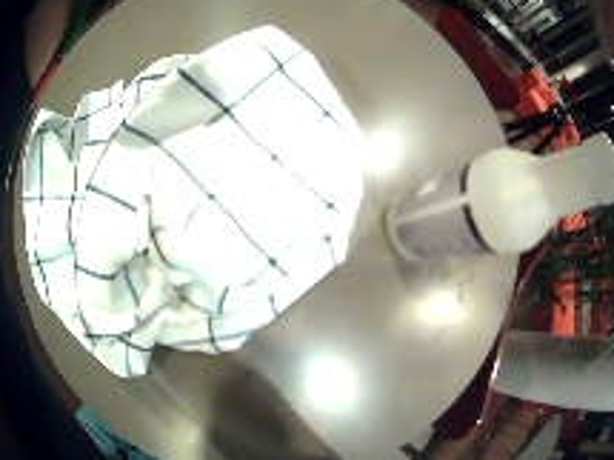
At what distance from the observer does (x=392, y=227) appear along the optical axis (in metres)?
0.22

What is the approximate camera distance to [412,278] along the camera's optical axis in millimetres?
239

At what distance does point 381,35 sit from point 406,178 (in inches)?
10.87

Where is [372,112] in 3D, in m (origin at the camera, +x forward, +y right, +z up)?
(0.257, 0.079, 0.145)

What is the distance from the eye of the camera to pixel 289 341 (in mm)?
196

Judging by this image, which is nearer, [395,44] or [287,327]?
[287,327]

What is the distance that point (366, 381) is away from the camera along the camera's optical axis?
207 mm

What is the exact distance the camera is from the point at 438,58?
33.0 centimetres

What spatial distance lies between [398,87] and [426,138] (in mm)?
90

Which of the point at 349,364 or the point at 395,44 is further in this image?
the point at 395,44

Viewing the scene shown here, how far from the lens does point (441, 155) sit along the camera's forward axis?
0.920 ft

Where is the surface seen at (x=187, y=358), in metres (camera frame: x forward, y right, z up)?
(0.170, -0.107, -0.113)

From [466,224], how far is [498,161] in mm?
47

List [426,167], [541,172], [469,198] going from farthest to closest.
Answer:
1. [426,167]
2. [469,198]
3. [541,172]

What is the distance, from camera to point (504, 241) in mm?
114

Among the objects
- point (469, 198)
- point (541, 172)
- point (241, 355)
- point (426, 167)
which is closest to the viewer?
point (541, 172)

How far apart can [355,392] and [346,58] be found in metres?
0.41

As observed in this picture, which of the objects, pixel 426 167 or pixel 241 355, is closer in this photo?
pixel 241 355

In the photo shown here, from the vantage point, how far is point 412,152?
0.868 feet

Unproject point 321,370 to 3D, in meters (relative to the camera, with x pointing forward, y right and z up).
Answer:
(0.198, 0.008, -0.133)

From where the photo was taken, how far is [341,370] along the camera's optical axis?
203 millimetres

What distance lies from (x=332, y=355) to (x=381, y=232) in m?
0.13

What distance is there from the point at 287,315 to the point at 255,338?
0.114 ft
